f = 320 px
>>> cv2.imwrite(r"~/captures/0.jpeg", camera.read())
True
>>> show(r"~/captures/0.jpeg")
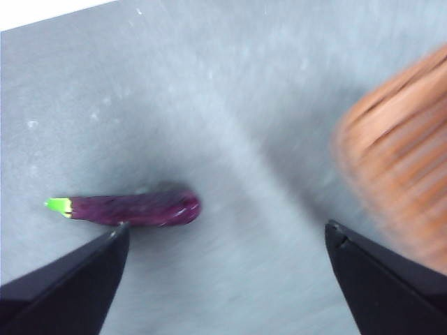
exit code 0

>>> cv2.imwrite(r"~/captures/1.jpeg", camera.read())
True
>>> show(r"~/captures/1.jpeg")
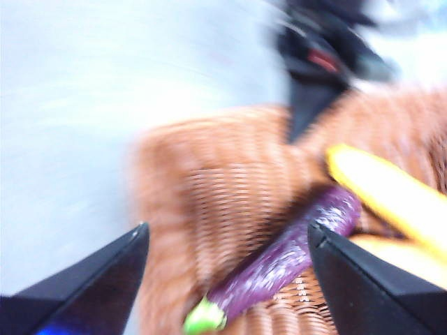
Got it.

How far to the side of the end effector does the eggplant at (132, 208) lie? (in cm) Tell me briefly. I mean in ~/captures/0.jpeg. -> Best guess: 10.9 cm to the left.
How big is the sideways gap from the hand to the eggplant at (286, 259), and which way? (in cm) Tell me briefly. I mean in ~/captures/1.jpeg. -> Around 4.3 cm to the right.
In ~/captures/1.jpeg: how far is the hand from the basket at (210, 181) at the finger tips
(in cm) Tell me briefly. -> approx 15.2 cm
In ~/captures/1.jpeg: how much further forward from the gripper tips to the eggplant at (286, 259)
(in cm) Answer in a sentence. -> I'd say 8.4 cm.
